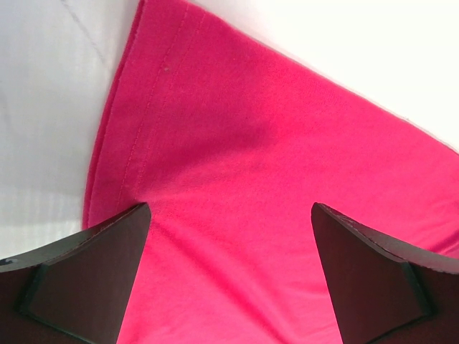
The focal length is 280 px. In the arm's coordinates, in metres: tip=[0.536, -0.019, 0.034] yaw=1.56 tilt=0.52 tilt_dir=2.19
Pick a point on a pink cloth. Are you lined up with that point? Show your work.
Pink cloth: pixel (222, 132)
Spot straight below the gripper: (215, 189)
Offset right in the picture ≈ 0.006 m
Offset up in the picture ≈ 0.035 m
Picture right, in the arm's axes = (cos(yaw), sin(yaw)) = (cos(1.56), sin(1.56)) = (0.011, 1.000)
Picture up, in the arm's axes = (-sin(yaw), cos(yaw)) = (-1.000, 0.011)
Move = offset right × picture right + offset up × picture up = 0.006 × (0.011, 1.000) + 0.035 × (-1.000, 0.011) = (-0.035, 0.006) m
Goal = tip + move = (0.536, -0.019) + (-0.035, 0.006) = (0.501, -0.013) m
Distance to move = √((-0.035)² + 0.006²) = 0.036 m
Lined up (within 0.02 m)? 0.036 ≥ 0.02, so no
